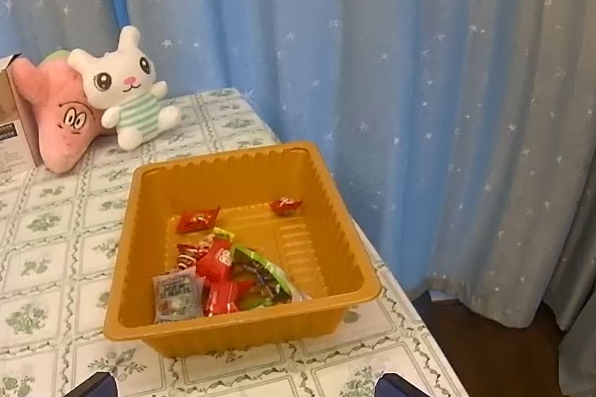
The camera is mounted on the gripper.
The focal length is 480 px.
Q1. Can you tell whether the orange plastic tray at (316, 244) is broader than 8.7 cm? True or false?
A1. True

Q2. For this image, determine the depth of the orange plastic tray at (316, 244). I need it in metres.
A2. ~0.491 m

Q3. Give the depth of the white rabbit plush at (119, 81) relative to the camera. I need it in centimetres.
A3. ~66.2 cm

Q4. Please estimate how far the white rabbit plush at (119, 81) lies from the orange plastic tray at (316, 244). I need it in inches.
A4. ~16.0 in

